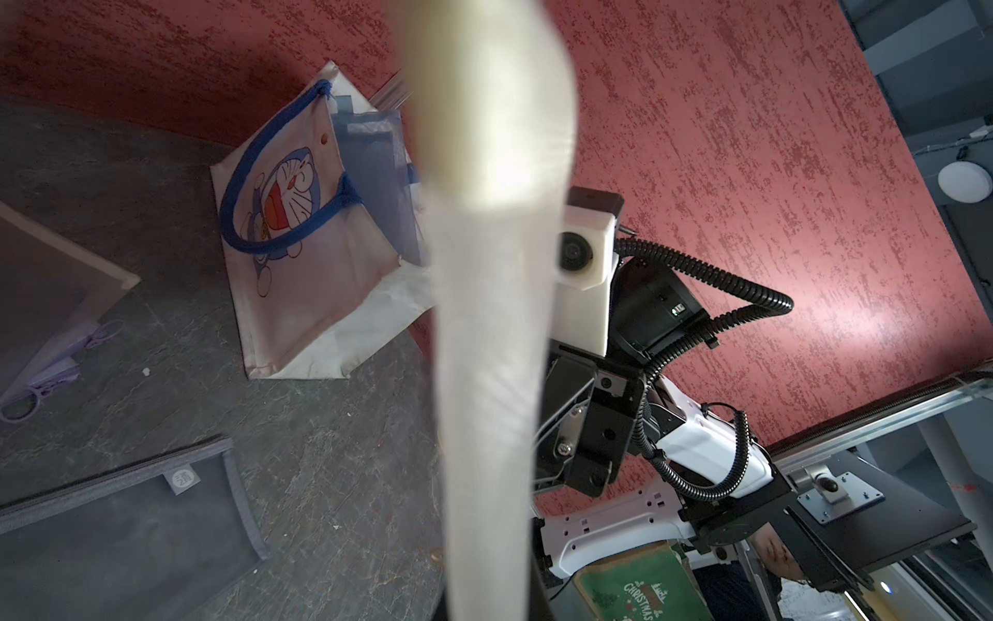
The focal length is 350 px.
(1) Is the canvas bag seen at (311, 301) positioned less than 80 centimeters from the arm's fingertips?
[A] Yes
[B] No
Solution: A
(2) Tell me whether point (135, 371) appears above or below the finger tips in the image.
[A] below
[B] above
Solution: B
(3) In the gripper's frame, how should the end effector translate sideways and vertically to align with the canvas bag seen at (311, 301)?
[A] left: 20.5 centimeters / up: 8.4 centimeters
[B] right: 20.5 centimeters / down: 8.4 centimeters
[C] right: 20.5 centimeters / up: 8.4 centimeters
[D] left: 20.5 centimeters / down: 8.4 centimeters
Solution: D
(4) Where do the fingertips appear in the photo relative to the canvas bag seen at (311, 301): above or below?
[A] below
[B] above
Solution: A
